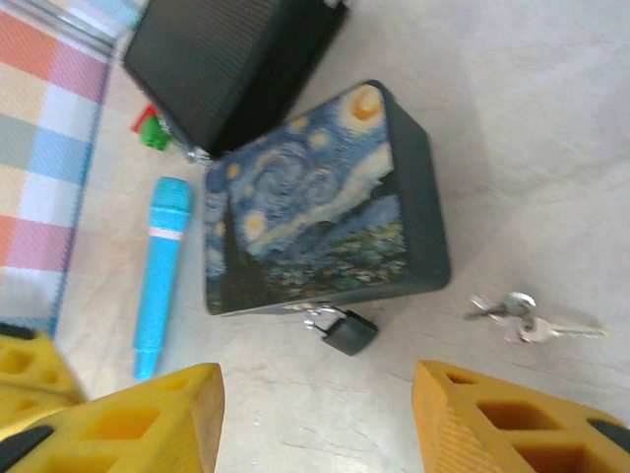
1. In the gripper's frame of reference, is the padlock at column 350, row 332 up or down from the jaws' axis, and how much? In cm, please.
10.8 cm down
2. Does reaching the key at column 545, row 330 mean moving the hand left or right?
right
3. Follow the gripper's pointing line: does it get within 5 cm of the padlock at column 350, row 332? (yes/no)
no
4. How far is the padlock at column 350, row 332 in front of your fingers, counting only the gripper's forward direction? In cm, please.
approximately 14.8 cm
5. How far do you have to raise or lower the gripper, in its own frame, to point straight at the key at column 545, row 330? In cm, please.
7.3 cm down
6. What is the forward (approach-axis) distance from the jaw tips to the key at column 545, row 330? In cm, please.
approximately 10.7 cm
